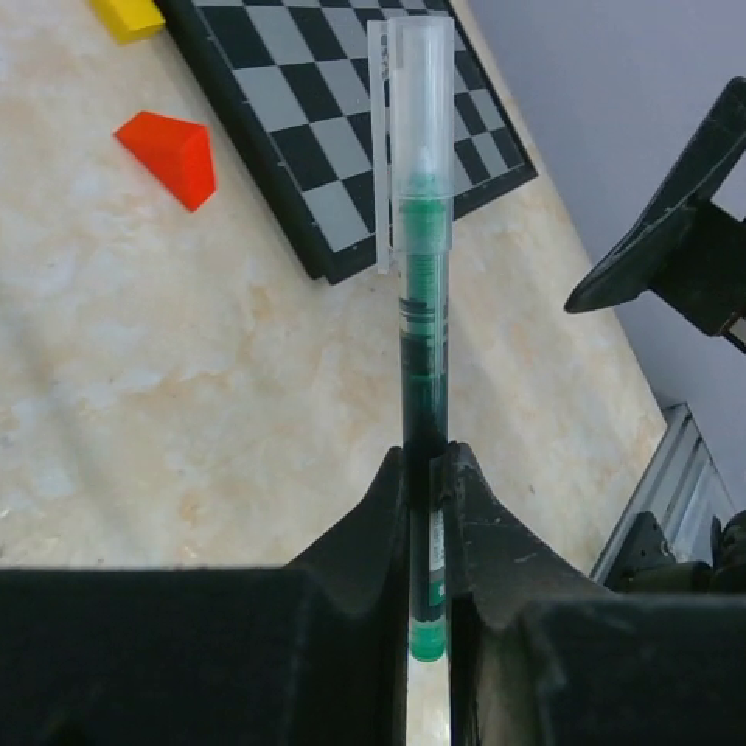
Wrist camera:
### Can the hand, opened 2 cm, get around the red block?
No.

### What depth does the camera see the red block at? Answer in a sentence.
The camera is separated from the red block by 30.9 cm.

